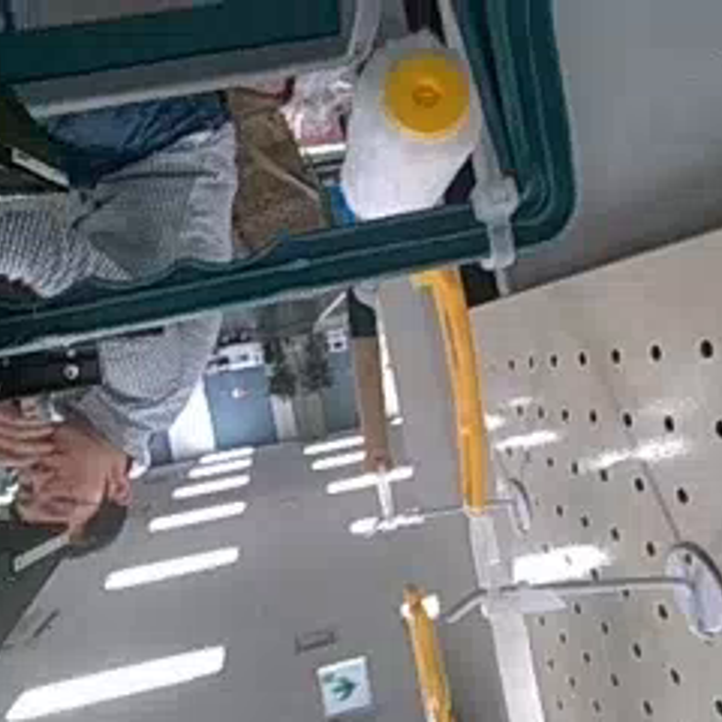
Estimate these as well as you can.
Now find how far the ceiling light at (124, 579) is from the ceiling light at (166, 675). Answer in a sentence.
I'd say 80.1 cm.
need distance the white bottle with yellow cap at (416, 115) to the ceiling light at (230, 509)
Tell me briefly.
roughly 404.9 cm
